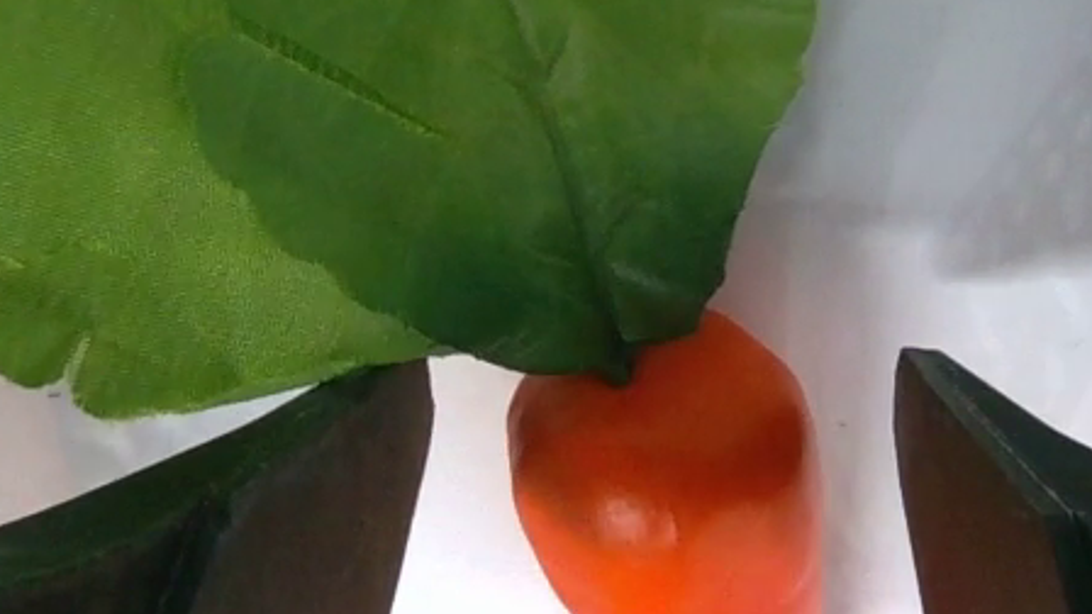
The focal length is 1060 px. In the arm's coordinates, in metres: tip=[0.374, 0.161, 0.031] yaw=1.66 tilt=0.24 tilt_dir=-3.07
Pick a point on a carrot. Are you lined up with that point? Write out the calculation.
Carrot: pixel (666, 481)
Going straight down, the gripper lands at: (663, 366)
Offset right in the picture ≈ 0.001 m
Offset up in the picture ≈ -0.002 m
Picture right, in the arm's axes = (cos(yaw), sin(yaw)) = (cos(1.66), sin(1.66)) = (-0.089, 0.996)
Picture up, in the arm's axes = (-sin(yaw), cos(yaw)) = (-0.996, -0.089)
Move = offset right * picture right + offset up * picture up = 0.001 * (-0.089, 0.996) + (-0.002) * (-0.996, -0.089) = (0.002, 0.001) m
Goal = tip + move = (0.374, 0.161) + (0.002, 0.001) = (0.376, 0.162) m
Distance to move = sqrt(0.002^2 + 0.001^2) = 0.002 m
Lined up (within 0.02 m)? 0.002 < 0.02, so yes
